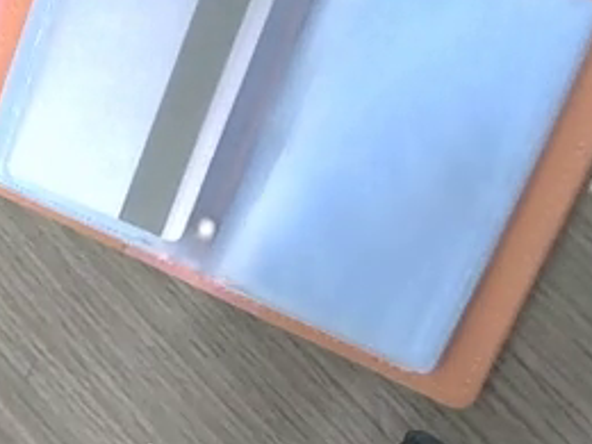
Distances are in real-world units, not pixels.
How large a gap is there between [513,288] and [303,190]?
0.184ft

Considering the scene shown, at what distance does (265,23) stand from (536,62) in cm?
6.5

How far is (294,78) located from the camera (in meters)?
0.23

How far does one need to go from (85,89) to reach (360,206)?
0.08 m

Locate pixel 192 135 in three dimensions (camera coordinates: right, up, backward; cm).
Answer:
(-2.7, 2.2, -23.2)

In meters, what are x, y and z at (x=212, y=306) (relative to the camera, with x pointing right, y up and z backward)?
(-0.023, -0.023, -0.240)

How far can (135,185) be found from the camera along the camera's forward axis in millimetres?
234

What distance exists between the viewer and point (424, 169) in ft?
0.73

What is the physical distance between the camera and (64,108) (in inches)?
9.42

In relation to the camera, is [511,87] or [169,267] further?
[169,267]

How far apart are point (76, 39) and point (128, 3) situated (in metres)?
0.02

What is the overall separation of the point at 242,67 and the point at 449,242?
0.07m

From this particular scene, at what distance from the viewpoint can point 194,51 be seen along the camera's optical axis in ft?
0.76

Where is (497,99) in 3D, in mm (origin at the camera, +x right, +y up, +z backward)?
(46, 28, -220)

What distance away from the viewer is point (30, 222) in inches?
9.87

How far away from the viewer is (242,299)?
236 mm

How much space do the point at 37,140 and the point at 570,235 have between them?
0.456ft

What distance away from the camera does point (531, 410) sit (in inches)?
8.83

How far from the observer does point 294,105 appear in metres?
0.23
